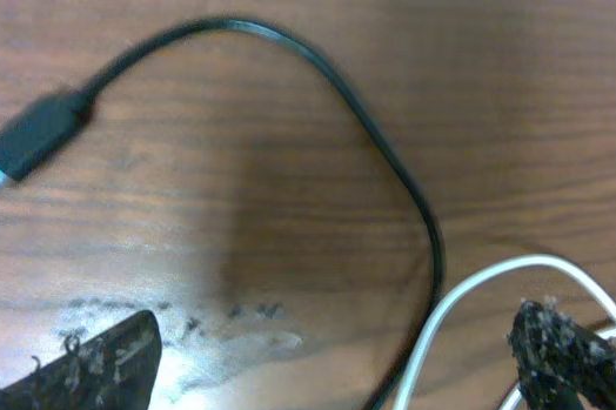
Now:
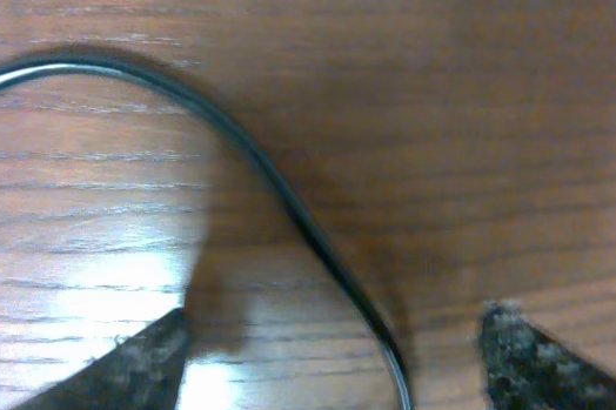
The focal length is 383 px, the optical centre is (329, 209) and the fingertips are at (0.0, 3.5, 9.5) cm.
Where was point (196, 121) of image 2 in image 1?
[303, 65]
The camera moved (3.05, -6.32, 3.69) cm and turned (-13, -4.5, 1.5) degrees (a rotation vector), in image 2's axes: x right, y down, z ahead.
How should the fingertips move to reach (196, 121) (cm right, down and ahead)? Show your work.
Match in image 1: (303, 65)
Lens distortion: small
Corrected for the turn = (303, 65) rotated by (13, 4.5, -1.5) degrees = (326, -44)
Disparity in y = -44 - 121 = -165 px
Pixels from centre = -44 - 209 = -253 px
Depth = (focal length × move down - pixels from centre × move ahead) / disparity = (383 × (-6.32) - (-253) × 3.69) / (-165) = (-2420.56 - (-933.57)) / (-165) = -1486.99 / (-165) = 9.0 cm
Right of the camera = (x - centre x) × depth / focal length = (196 - 329) × 9.0 / 383 = -3.1 cm
Down from the camera = (y - centre y) × depth / focal length = (121 - 209) × 9.0 / 383 = -2.1 cm
Offset = (right, down, depth) - fingertips = (-3.1, -2.1, 9.0) - (0.0, 3.5, 9.5) = (-3.1, -5.6, -0.5) cm
Would the fingertips close on that exact spot? no
